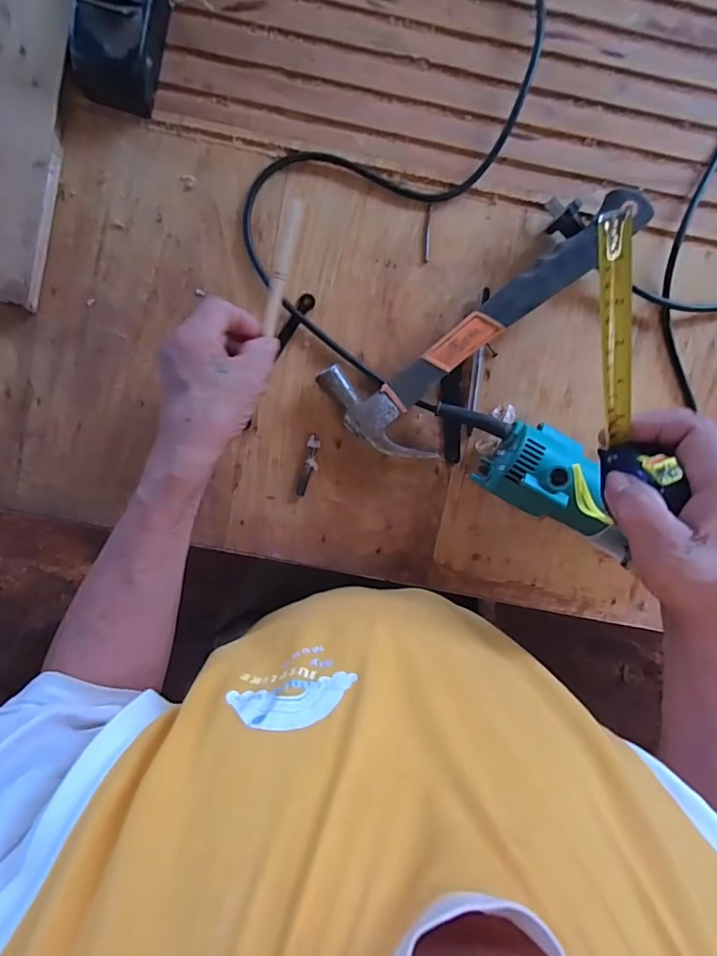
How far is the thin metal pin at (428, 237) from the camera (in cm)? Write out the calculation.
Opposite edges: (429, 205), (425, 263)
Actual size ≈ 5.6 cm
Apparent size = √((429 − 425)² + (263 − 205)²) = 58 px
Focal length ≈ 480 px
Distance = focal length × actual size / apparent size = 480 × 5.6 / 58 = 46.3 cm
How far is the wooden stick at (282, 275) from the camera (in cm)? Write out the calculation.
Opposite edges: (296, 198), (268, 336)
Actual size ≈ 12.1 cm
Apparent size = √((296 − 268)² + (336 − 198)²) = 141 px
Distance = focal length × actual size / apparent size = 480 × 12.1 / 141 = 41.2 cm
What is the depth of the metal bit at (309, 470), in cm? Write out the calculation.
Opposite edges: (316, 435), (300, 498)
Actual size ≈ 6.5 cm
Apparent size = √((316 − 300)² + (498 − 435)²) = 65 px
Distance = focal length × actual size / apparent size = 480 × 6.5 / 65 = 48.0 cm
